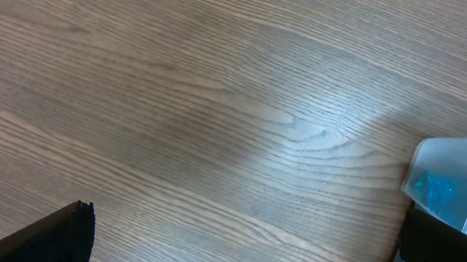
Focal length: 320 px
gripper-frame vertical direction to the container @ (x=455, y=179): Down
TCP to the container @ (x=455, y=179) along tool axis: 16.1 centimetres
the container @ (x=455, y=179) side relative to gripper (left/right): Right
